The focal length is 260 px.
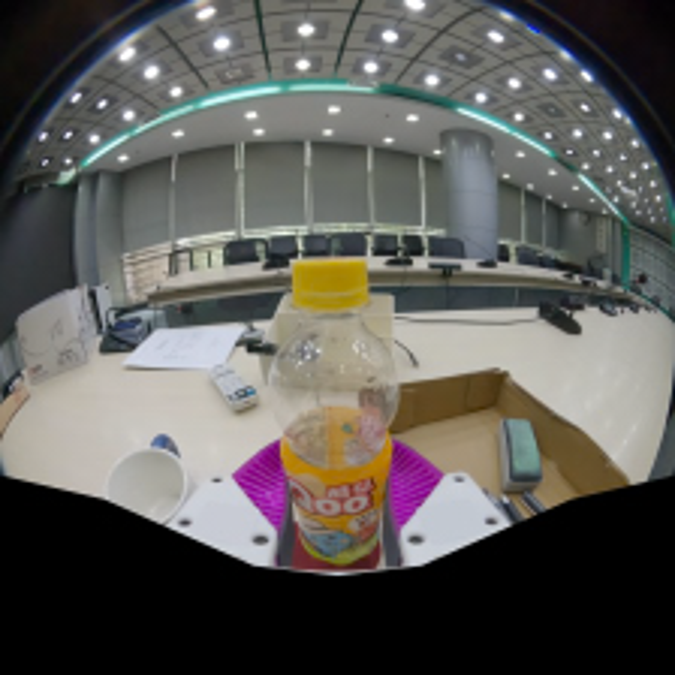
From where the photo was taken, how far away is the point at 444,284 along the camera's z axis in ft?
6.045

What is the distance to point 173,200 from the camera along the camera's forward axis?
386.0 cm

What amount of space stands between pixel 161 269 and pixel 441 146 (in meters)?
5.826

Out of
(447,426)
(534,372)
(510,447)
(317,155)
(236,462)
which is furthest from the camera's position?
(317,155)

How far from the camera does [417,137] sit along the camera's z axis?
3.732 metres

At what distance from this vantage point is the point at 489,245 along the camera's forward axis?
362.8cm

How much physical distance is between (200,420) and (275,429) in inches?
4.84

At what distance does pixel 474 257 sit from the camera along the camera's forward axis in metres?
3.743

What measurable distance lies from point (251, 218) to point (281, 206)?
0.639m

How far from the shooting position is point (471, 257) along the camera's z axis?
12.338 feet

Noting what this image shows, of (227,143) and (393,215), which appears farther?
(393,215)

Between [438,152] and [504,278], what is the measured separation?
4470mm

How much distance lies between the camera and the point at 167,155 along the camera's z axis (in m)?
3.272

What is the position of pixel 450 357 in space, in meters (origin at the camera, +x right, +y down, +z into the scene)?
(0.236, 0.043, 0.517)

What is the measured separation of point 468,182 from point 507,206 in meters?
3.959

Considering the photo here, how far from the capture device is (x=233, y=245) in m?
4.247

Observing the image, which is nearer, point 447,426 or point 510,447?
point 510,447

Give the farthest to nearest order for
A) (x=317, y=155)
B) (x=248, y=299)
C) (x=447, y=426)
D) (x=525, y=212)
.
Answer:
(x=525, y=212)
(x=317, y=155)
(x=248, y=299)
(x=447, y=426)

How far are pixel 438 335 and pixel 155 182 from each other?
18.767 feet

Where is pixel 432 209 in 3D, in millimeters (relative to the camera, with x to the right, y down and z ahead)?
(2288, -3082, 5568)

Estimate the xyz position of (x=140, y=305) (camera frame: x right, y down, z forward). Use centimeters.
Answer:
(-412.2, -64.1, 430.4)

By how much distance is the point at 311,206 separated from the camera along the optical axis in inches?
190.82
